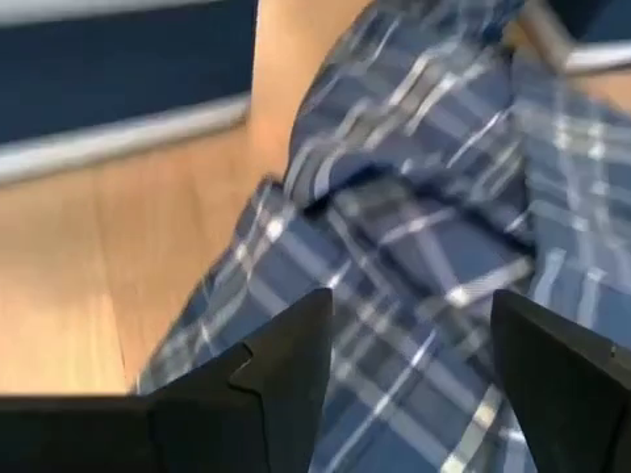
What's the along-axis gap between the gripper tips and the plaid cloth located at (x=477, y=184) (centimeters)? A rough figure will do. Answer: ~7 cm
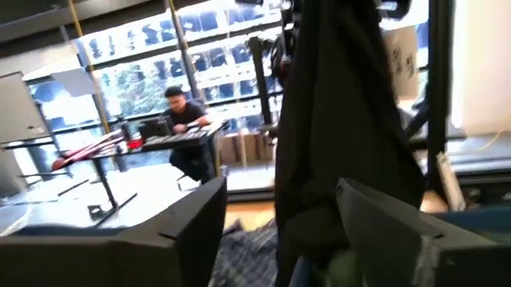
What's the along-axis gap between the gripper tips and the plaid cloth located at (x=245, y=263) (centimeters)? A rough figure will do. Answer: ~29 cm
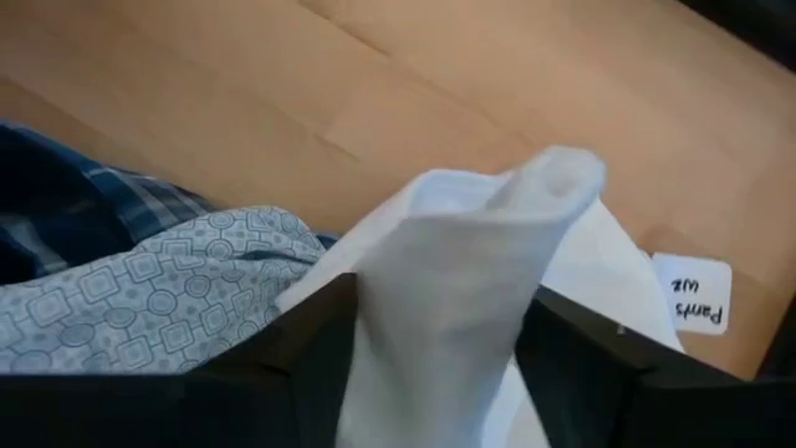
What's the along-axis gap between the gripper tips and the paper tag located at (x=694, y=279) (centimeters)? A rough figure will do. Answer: ~7 cm
